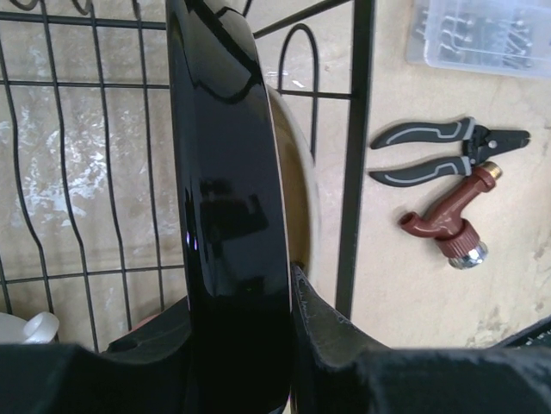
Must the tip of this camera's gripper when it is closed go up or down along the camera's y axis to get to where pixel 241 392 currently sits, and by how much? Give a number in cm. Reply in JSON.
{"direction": "down", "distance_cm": 1.9}

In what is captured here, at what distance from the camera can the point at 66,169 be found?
264mm

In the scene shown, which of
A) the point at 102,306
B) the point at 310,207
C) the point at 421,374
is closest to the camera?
the point at 421,374

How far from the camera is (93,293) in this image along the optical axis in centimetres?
29.6

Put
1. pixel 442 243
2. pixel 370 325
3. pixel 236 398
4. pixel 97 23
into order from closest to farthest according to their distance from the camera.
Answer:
pixel 236 398, pixel 97 23, pixel 442 243, pixel 370 325

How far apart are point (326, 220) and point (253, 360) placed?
25.4 centimetres

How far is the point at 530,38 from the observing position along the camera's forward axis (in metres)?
0.296

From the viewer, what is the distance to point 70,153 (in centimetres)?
26.2

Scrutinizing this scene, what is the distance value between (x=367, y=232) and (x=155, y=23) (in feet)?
0.808

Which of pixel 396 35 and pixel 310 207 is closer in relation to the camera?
pixel 310 207

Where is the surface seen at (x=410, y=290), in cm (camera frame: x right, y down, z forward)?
(14.3, 8.8, 39.2)

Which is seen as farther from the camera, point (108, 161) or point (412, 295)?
point (412, 295)

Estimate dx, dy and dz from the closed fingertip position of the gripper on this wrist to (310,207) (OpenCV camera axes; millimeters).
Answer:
(22, -25, 22)

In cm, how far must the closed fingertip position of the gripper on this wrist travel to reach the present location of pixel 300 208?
3.8

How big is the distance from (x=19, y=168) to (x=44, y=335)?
0.378 feet

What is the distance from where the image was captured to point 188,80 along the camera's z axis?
0.085 m

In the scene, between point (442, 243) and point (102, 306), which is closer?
point (102, 306)

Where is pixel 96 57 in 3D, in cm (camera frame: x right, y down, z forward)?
(-12.0, -10.0, 24.9)

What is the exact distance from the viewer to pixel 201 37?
0.087 metres

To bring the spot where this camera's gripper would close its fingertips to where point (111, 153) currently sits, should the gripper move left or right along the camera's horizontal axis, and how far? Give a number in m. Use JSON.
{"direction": "left", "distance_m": 0.113}

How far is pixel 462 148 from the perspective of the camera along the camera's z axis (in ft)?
1.149

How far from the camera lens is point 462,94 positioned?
1.104ft

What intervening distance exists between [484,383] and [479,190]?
363mm

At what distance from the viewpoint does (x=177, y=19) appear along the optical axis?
8.7cm

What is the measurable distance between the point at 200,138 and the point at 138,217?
0.734 ft

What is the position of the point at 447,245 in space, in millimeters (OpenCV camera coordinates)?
(163, 36, 350)

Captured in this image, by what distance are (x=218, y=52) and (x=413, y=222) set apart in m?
0.295
